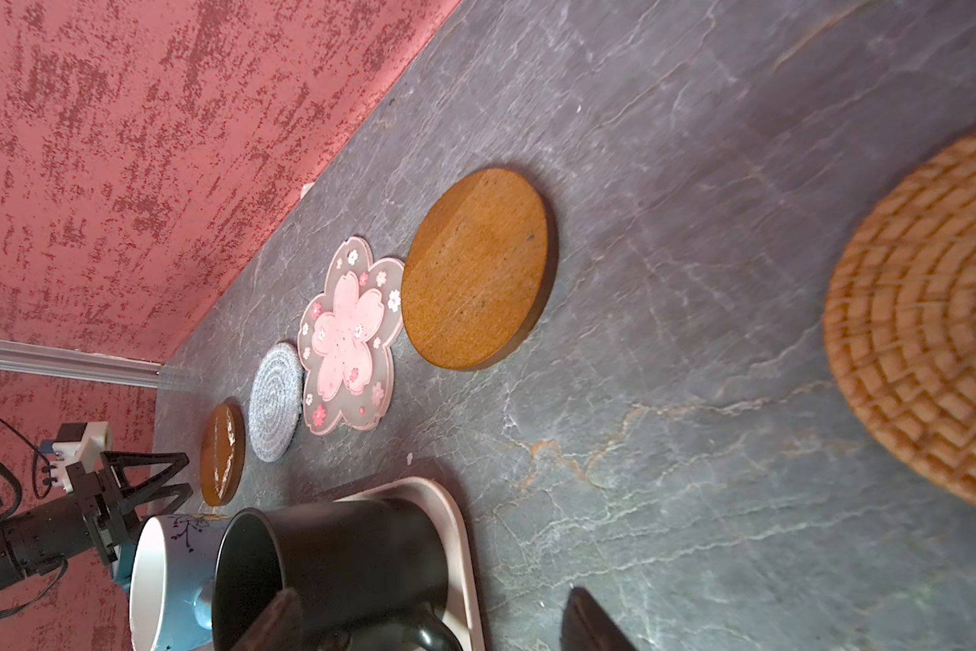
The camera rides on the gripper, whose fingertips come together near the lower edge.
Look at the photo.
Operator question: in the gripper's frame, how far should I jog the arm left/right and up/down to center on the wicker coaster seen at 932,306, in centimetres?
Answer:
Move the gripper 14.4 cm right and 4.9 cm up.
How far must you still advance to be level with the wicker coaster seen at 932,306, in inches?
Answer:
2.2 in in the pointing direction.
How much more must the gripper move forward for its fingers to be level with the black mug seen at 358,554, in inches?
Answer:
Approximately 3.4 in.
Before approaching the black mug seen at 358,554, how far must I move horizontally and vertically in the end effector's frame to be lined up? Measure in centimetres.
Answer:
The in-plane displacement from the gripper axis to the black mug seen at 358,554 amounts to 3.3 cm left and 7.6 cm down.
